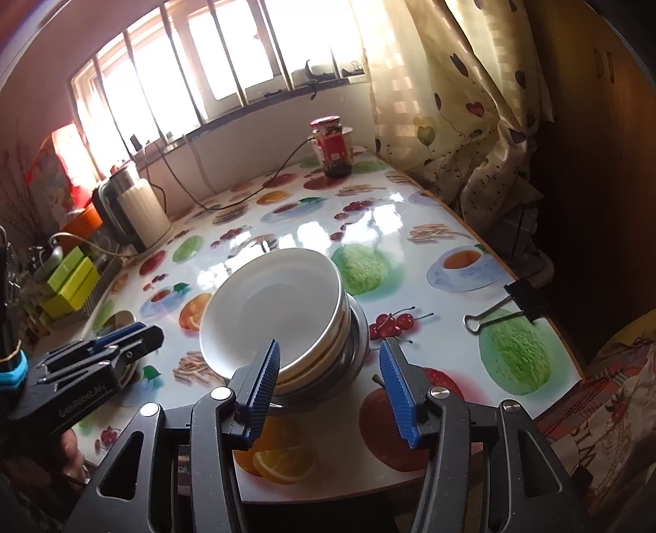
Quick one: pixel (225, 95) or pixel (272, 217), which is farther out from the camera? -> Pixel (225, 95).
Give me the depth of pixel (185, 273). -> ~40.4 centimeters.
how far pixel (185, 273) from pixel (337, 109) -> ~59.4 centimeters.
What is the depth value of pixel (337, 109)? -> ~61.2 centimeters.
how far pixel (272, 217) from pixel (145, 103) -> ~62.8 centimeters.
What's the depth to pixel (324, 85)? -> ~56.1 centimeters.
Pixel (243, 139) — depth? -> ~62.8 centimeters.
